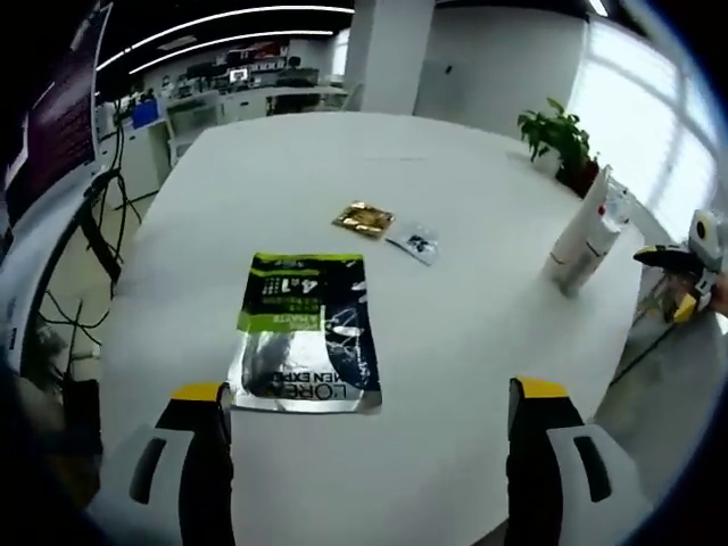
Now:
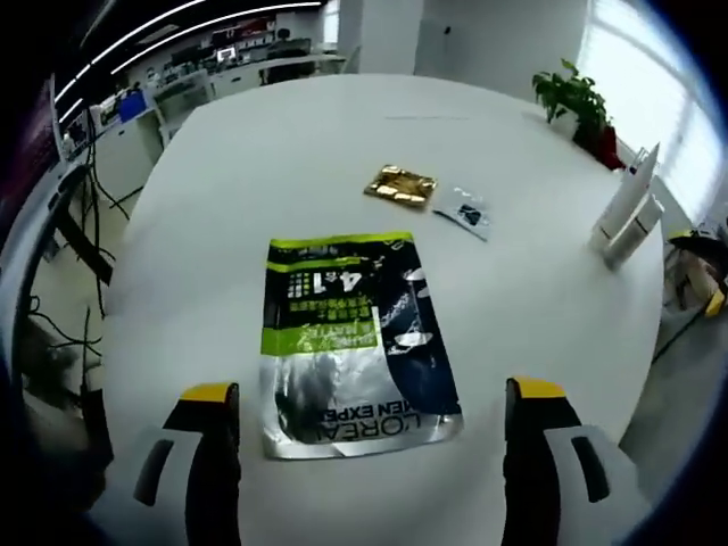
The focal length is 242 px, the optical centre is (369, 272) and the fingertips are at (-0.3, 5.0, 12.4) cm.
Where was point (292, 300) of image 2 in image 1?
[265, 296]
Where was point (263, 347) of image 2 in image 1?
[238, 326]
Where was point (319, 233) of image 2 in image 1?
[293, 251]
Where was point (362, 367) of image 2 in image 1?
[307, 346]
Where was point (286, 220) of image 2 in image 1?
[269, 239]
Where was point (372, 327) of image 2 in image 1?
[318, 319]
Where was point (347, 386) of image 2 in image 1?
[294, 357]
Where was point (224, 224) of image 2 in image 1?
[221, 238]
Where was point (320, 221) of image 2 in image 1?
[294, 240]
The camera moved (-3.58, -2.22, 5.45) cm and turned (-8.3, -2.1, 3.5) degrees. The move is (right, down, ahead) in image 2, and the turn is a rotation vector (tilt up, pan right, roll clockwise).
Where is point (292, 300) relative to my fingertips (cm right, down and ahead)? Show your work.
Match in image 1: (265, 296)
Lens distortion: small
Without the rotation = (265, 296) rotated by (8.3, 2.1, -3.5) degrees = (276, 267)
Disparity in y = 267 - 300 = -33 px
Pixels from centre = 267 - 272 = -5 px
Depth = (focal length * move down - pixels from centre * move ahead) / disparity = (242 * (-2.22) - (-5) * 5.45) / (-33) = (-537.24 - (-27.25)) / (-33) = -509.99 / (-33) = 15.5 cm
Right of the camera: about -5.1 cm
Down from the camera: about 1.9 cm
Offset = (right, down, depth) - fingertips = (-5.1, 1.9, 15.5) - (-0.3, 5.0, 12.4) = (-4.8, -3.1, 3.1) cm
Between the fingers? no
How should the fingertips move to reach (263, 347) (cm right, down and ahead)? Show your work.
Match in image 1: (238, 326)
Lens distortion: noticeable, but triangulation still works here
Without the rotation = (238, 326) rotated by (8.3, 2.1, -3.5) degrees = (254, 297)
Disparity in y = 297 - 347 = -50 px
Pixels from centre = 297 - 272 = 25 px
Depth = (focal length * move down - pixels from centre * move ahead) / disparity = (242 * (-2.22) - 25 * 5.45) / (-50) = (-537.24 - 136.25) / (-50) = -673.49 / (-50) = 13.5 cm
Right of the camera: about -6.6 cm
Down from the camera: about 4.7 cm
Offset = (right, down, depth) - fingertips = (-6.6, 4.7, 13.5) - (-0.3, 5.0, 12.4) = (-6.3, -0.3, 1.1) cm
Between the fingers? no
